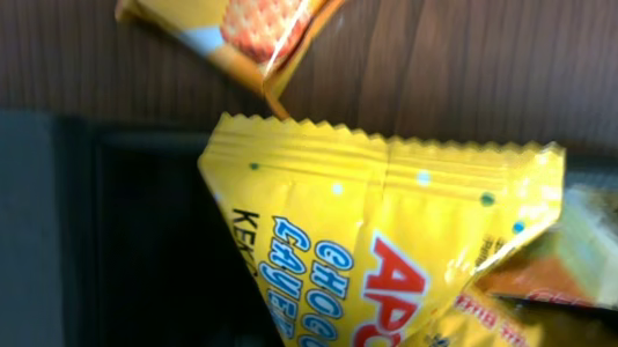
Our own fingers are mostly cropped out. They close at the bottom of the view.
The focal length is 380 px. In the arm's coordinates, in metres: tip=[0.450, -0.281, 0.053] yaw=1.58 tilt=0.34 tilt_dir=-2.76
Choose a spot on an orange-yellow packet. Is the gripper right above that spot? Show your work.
Orange-yellow packet: pixel (252, 35)
Spot straight below the gripper: (325, 341)
Offset right in the image ~ -0.028 m
Offset up in the image ~ 0.084 m
Image right, in the arm's axes = (cos(yaw), sin(yaw)) = (cos(1.58), sin(1.58)) = (-0.009, 1.000)
Image up, in the arm's axes = (-sin(yaw), cos(yaw)) = (-1.000, -0.009)
Move = offset right * image right + offset up * image up = -0.028 * (-0.009, 1.000) + 0.084 * (-1.000, -0.009) = (-0.084, -0.029) m
New position = tip + move = (0.450, -0.281) + (-0.084, -0.029) = (0.366, -0.310) m
Length of the move = sqrt((-0.084)**2 + (-0.029)**2) = 0.089 m
Lined up (within 0.02 m)? 0.089 >= 0.02, so no
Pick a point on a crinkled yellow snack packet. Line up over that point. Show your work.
Crinkled yellow snack packet: pixel (361, 213)
Spot straight below the gripper: (325, 341)
Offset right in the image ~ 0.009 m
Offset up in the image ~ 0.037 m
Image right, in the arm's axes = (cos(yaw), sin(yaw)) = (cos(1.58), sin(1.58)) = (-0.009, 1.000)
Image up, in the arm's axes = (-sin(yaw), cos(yaw)) = (-1.000, -0.009)
Move = offset right * image right + offset up * image up = 0.009 * (-0.009, 1.000) + 0.037 * (-1.000, -0.009) = (-0.037, 0.009) m
New position = tip + move = (0.450, -0.281) + (-0.037, 0.009) = (0.413, -0.272) m
Length of the move = sqrt((-0.037)**2 + 0.009**2) = 0.038 m
Lined up already (within 0.02 m)? 0.038 >= 0.02, so no
